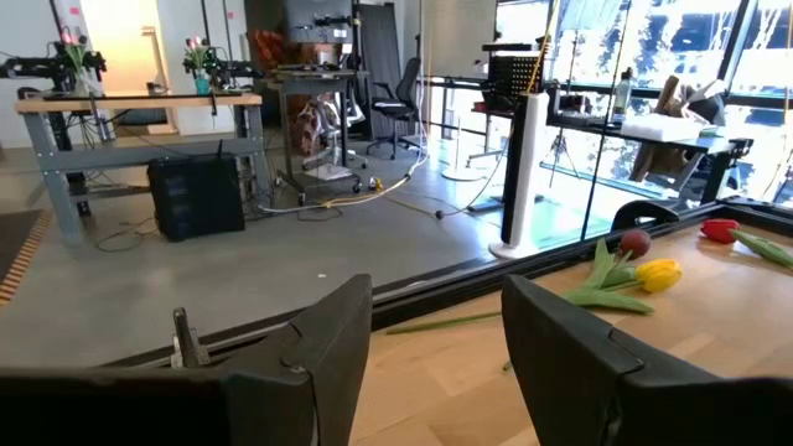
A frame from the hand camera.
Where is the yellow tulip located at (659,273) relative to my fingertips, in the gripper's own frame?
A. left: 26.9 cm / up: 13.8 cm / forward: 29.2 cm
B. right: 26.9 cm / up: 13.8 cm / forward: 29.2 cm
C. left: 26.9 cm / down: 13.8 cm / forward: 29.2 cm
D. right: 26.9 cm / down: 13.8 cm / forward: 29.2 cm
D
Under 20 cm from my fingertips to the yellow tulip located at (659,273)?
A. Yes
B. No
B
